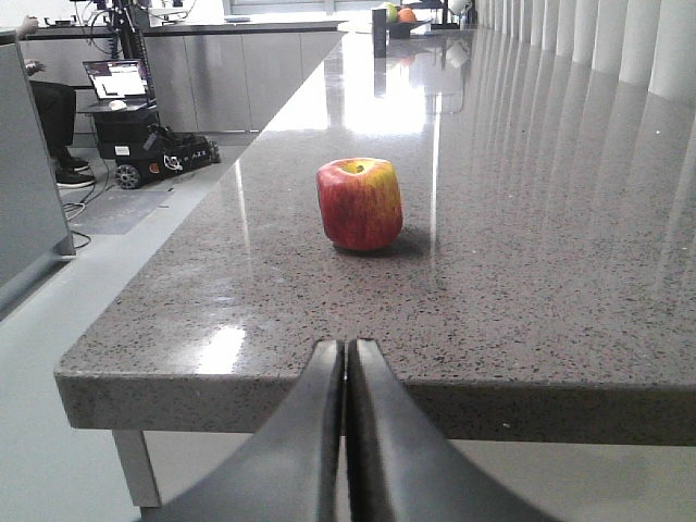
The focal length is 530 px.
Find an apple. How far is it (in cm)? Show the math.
Pixel: (360, 204)
Edges: (354, 157), (366, 251)
Size in pixels = √((366 − 354)² + (251 − 157)²) = 95 px
Physical size ≈ 7.6 cm
Depth = focal length × physical size / size in pixels = 530 × 7.6 / 95 = 42.4 cm
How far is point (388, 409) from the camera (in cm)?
9.0
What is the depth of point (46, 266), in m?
2.344
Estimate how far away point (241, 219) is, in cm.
48.8
